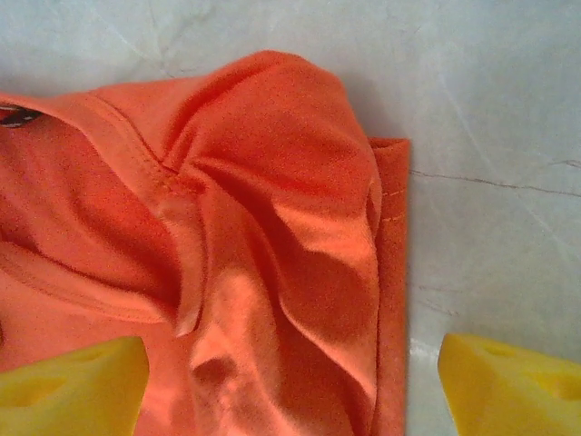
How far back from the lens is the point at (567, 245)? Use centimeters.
The point at (567, 245) sits 8.0 cm from the camera.

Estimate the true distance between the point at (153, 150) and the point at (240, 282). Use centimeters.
The point at (153, 150) and the point at (240, 282) sit about 5.0 cm from each other.

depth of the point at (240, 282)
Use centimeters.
Along the camera's viewing axis, the point at (240, 282) is 9.2 cm out.

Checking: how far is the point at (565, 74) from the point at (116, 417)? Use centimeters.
The Euclidean distance from the point at (565, 74) to the point at (116, 417) measures 12.1 cm.

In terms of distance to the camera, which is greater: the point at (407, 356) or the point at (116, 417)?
Of the pair the point at (407, 356) and the point at (116, 417), the one farther out is the point at (407, 356).

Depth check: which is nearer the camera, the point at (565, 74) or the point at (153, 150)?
Between the point at (565, 74) and the point at (153, 150), the one closer to the camera is the point at (565, 74).

